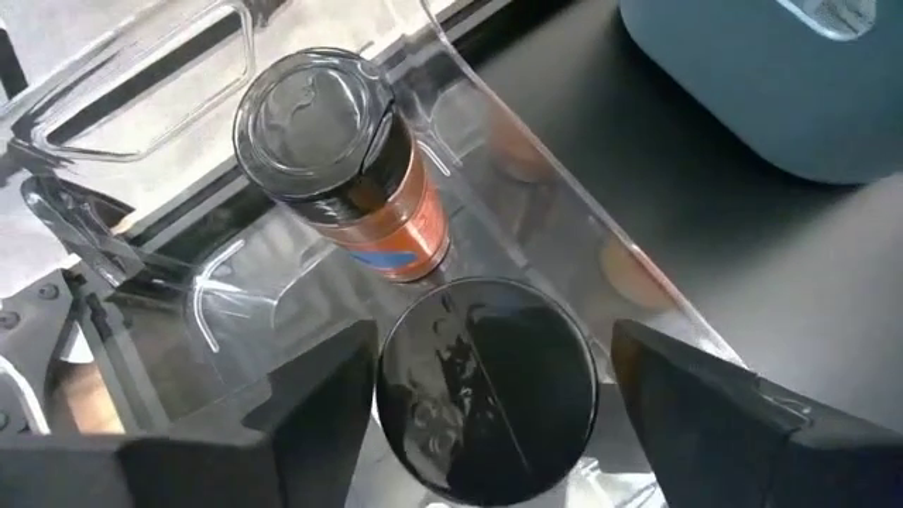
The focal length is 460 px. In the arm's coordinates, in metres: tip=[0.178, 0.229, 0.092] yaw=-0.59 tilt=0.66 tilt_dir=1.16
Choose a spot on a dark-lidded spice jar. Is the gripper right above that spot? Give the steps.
Dark-lidded spice jar: pixel (487, 388)
Going straight down, the gripper lands at: (497, 338)
Gap right in the picture ≈ -0.001 m
Gap up in the picture ≈ -0.013 m
Picture right, in the arm's axes = (cos(yaw), sin(yaw)) = (cos(-0.59), sin(-0.59)) = (0.831, -0.556)
Picture up, in the arm's axes = (-sin(yaw), cos(yaw)) = (0.556, 0.831)
Move = gap right × picture right + gap up × picture up = -0.001 × (0.831, -0.556) + (-0.013) × (0.556, 0.831) = (-0.008, -0.010) m
New position = tip + move = (0.178, 0.229) + (-0.008, -0.010) = (0.170, 0.219) m
Length of the move = √((-0.008)² + (-0.010)²) = 0.013 m
Lined up (within 0.02 m)? 0.013 < 0.02, so yes
